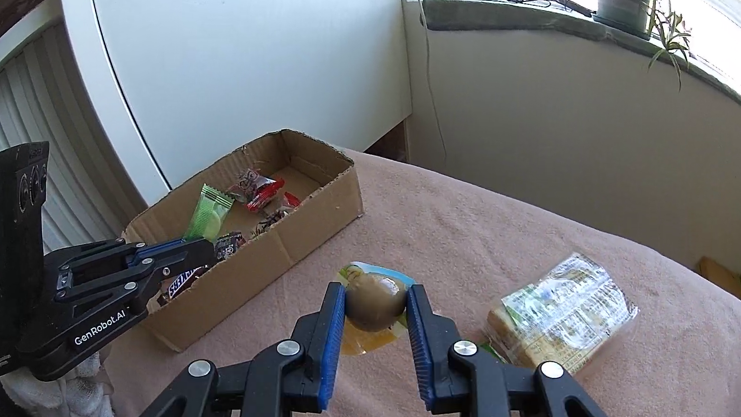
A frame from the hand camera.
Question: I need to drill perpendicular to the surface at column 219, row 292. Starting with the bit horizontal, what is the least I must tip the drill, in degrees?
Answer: 7

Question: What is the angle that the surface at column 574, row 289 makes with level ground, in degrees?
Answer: 10

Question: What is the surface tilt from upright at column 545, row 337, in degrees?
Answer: 76

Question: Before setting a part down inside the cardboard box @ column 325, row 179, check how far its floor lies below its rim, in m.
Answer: 0.056

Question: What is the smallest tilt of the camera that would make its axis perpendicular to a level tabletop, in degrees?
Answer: 48

